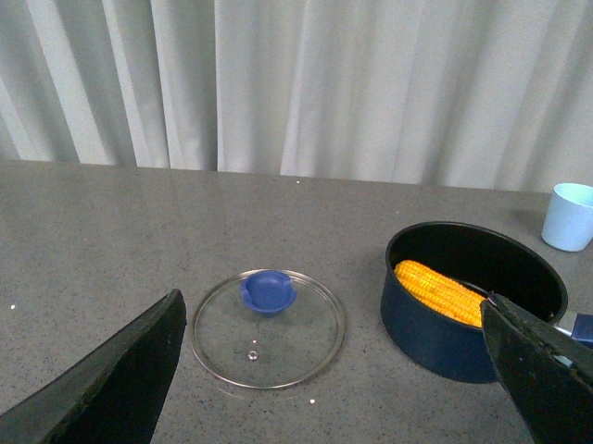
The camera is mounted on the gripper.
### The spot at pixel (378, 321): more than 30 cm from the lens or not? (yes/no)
yes

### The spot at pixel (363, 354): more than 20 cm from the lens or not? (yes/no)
yes

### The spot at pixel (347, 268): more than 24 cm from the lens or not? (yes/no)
yes

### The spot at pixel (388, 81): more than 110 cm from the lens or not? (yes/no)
no

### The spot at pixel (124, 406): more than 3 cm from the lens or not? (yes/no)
yes

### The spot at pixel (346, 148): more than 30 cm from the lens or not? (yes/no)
yes

